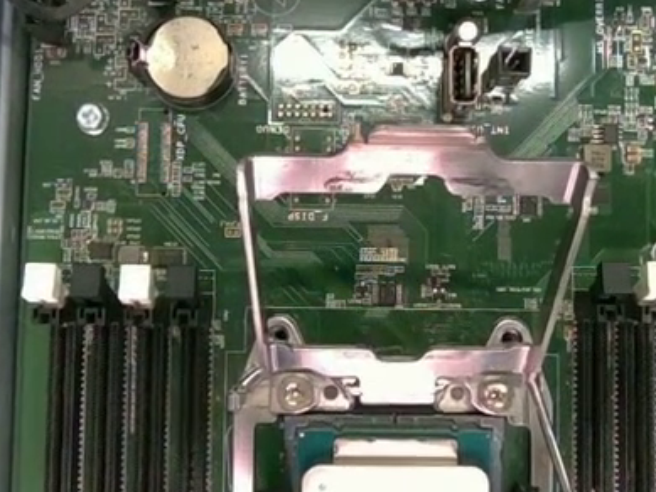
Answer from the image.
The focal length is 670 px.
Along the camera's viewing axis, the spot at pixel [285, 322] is 16 cm out.
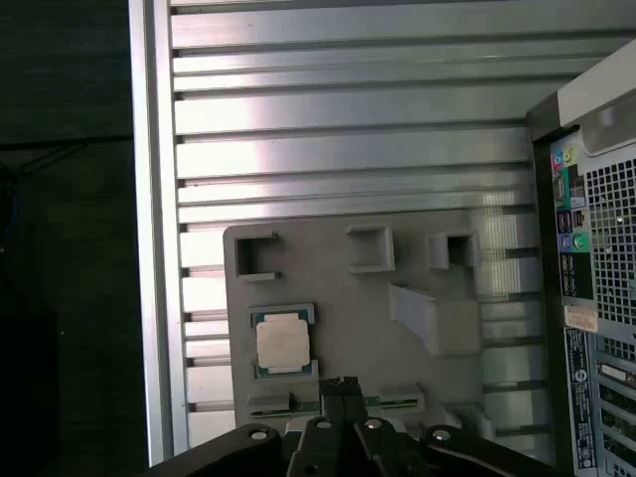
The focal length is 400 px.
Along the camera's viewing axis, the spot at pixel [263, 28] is 38 cm out.
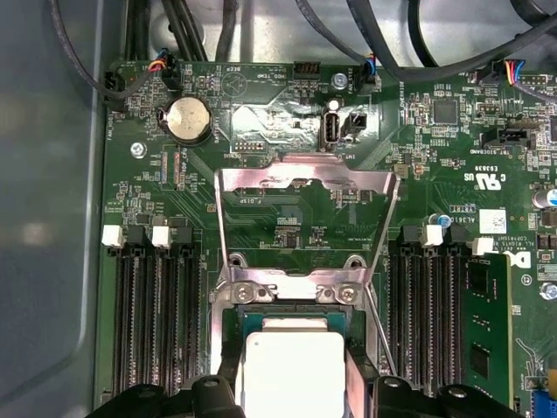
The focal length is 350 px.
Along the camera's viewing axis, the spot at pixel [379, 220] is 16 cm out.
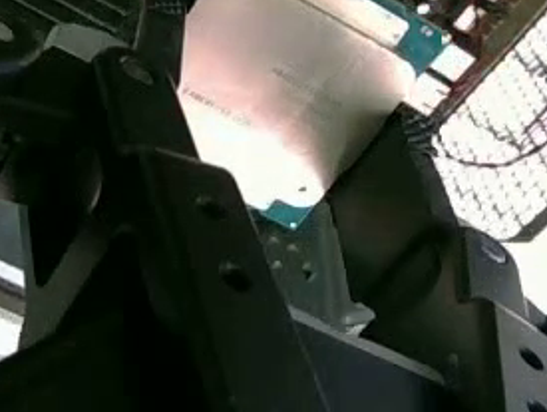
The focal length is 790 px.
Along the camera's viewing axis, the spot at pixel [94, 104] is 10 cm out.
